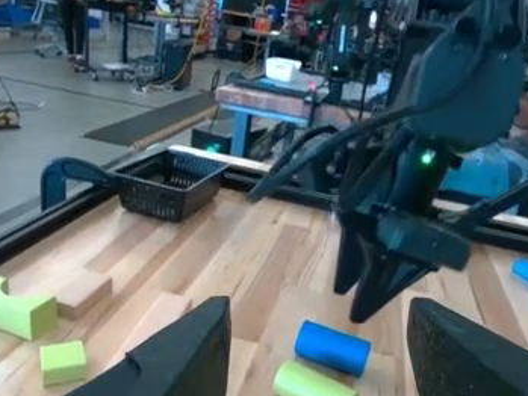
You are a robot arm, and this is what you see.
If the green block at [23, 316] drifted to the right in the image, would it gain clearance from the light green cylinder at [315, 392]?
No
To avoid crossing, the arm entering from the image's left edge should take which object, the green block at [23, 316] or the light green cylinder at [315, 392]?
The green block
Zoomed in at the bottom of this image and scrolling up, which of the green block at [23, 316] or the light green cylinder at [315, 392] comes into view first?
The light green cylinder
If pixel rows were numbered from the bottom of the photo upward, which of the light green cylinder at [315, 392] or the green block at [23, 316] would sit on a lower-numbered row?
The light green cylinder
